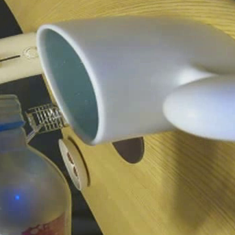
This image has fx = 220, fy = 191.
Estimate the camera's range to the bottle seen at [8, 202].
around 76 millimetres
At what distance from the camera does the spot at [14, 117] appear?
around 93 millimetres
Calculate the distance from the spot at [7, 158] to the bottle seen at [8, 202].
around 22 millimetres
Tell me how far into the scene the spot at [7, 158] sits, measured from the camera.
around 86 millimetres
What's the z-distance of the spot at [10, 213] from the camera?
around 75 millimetres
